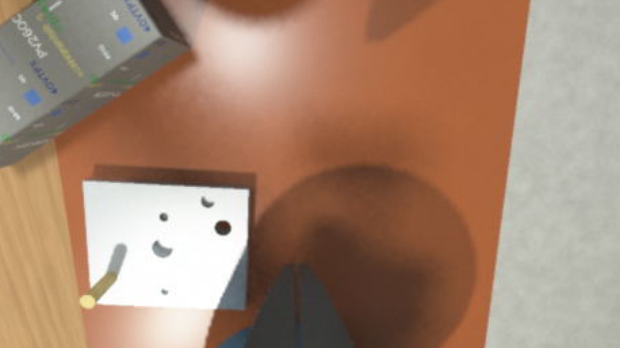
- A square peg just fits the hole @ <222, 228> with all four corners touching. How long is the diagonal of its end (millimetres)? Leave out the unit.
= 12
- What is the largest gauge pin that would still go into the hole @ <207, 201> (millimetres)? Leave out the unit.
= 9
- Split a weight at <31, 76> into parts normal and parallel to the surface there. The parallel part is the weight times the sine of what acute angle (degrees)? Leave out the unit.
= 0
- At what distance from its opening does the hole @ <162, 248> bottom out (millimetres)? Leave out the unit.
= 7
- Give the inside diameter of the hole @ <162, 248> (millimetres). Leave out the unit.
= 14
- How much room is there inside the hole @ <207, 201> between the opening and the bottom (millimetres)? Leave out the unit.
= 4
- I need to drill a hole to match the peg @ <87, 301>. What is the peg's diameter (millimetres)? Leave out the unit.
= 9
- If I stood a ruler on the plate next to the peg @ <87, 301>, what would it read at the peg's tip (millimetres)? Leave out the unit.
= 29
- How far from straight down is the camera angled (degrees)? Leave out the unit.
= 13
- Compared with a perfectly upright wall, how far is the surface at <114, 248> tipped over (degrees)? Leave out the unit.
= 90
